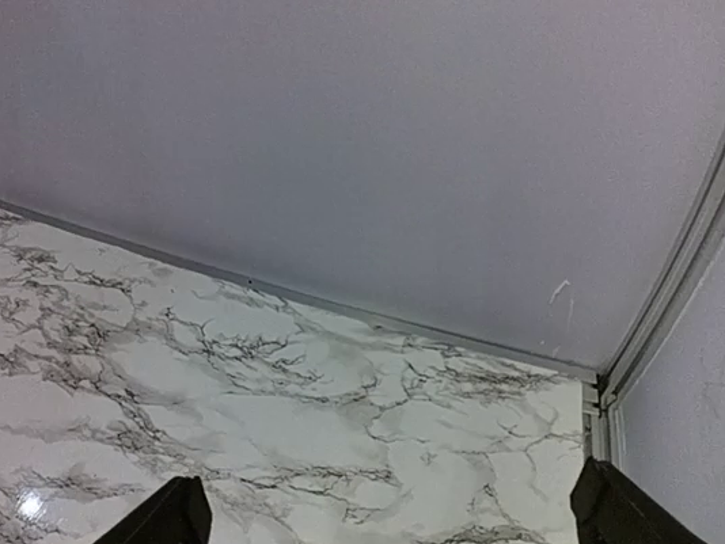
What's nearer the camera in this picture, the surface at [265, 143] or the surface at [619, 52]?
the surface at [619, 52]
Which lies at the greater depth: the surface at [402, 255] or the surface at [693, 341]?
the surface at [402, 255]
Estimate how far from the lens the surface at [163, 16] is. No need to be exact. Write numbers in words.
forty-two centimetres
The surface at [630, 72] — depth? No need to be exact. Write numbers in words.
thirty-three centimetres
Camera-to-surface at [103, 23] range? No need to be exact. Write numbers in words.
forty-four centimetres
